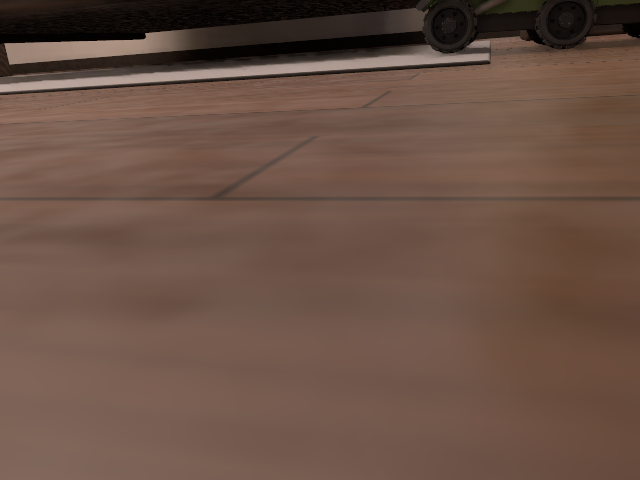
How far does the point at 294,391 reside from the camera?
0.091m

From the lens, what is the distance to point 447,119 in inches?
14.45

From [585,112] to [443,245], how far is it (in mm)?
253

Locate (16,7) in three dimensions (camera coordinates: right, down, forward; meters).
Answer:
(-0.936, -0.717, 1.766)

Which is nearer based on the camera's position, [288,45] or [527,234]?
[527,234]

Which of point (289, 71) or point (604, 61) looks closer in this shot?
point (604, 61)

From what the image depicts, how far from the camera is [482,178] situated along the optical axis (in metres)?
0.214

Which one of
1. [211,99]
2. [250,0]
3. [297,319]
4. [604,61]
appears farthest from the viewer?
[250,0]

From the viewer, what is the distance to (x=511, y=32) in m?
3.620

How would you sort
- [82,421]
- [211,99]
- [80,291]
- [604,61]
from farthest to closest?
[604,61], [211,99], [80,291], [82,421]

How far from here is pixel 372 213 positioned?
0.596 ft

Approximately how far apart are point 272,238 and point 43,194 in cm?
13.3

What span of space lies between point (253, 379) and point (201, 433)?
0.048 ft

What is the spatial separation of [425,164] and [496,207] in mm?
71

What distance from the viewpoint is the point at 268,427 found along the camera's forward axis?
3.28 inches

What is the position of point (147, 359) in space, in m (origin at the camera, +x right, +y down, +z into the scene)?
(-0.032, 0.022, 0.105)

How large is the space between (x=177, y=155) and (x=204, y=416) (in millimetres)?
246

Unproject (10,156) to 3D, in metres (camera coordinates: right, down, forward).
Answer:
(-0.193, -0.052, 0.357)

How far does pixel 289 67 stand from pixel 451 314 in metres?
1.224

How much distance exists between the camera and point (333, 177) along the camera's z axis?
23.4 centimetres

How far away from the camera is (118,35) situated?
367.0 centimetres

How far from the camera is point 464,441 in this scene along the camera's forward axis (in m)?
0.077

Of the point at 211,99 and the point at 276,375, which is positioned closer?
the point at 276,375
